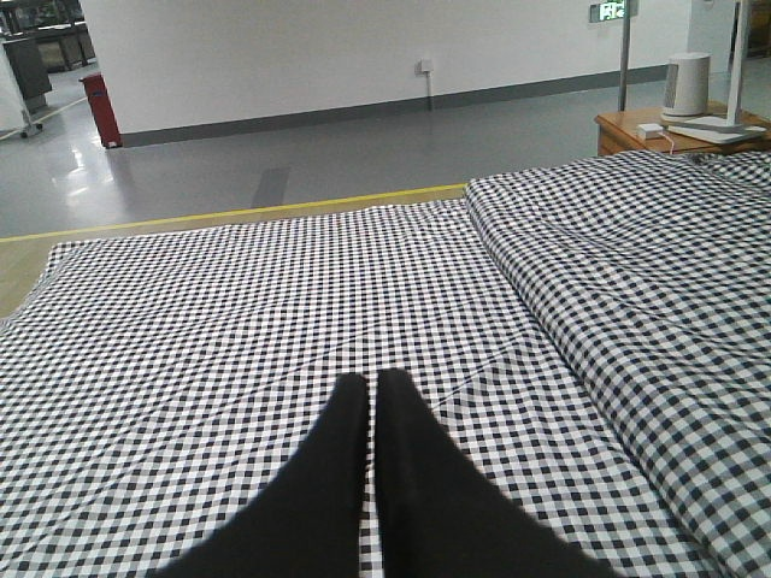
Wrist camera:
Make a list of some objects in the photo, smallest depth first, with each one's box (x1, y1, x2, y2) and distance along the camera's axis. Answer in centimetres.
- black white checkered tablecloth: [467, 152, 771, 577], 89.7 cm
- black white checkered tablecloth: [0, 201, 718, 577], 90.8 cm
- white power adapter: [636, 123, 664, 141], 172.6 cm
- white cylindrical container: [663, 52, 711, 117], 179.6 cm
- wooden desk: [595, 102, 771, 155], 187.2 cm

